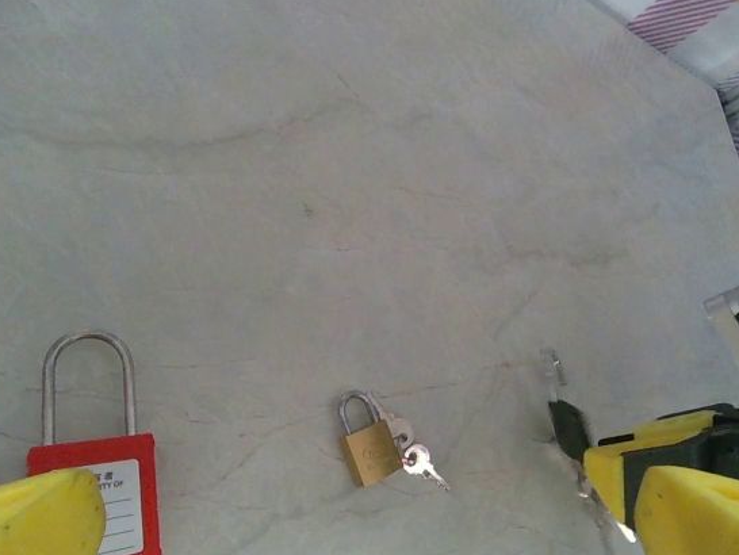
### Is there a small brass padlock in this image?
yes

### From this vantage point, how far off is the spot at 468,506? No need to be exact. Don't use digits.
twenty-seven centimetres

### Can the camera see the red padlock right now?
yes

